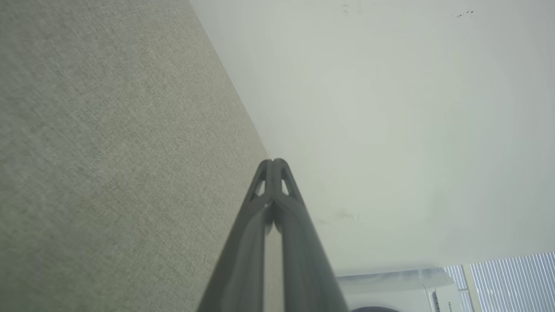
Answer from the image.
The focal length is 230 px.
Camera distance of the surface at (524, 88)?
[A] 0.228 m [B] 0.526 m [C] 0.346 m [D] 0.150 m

[B] 0.526 m

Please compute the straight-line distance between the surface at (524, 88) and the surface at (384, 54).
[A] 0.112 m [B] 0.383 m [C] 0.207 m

[B] 0.383 m

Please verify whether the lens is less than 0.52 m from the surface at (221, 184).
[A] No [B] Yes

[B] Yes

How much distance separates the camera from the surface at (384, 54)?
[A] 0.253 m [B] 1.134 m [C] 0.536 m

[C] 0.536 m

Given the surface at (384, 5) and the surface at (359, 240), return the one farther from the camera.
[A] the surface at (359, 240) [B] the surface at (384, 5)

[A] the surface at (359, 240)

